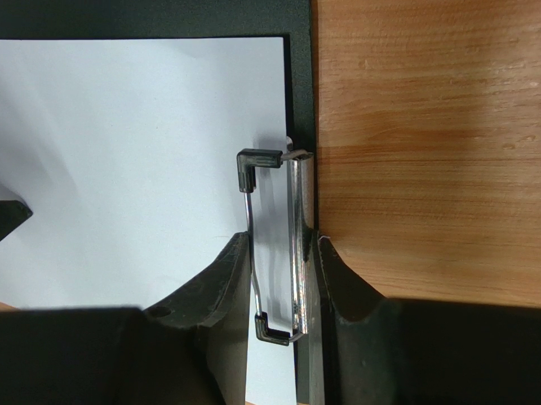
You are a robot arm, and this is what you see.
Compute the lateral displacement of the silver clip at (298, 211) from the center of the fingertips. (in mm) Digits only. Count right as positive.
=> 9
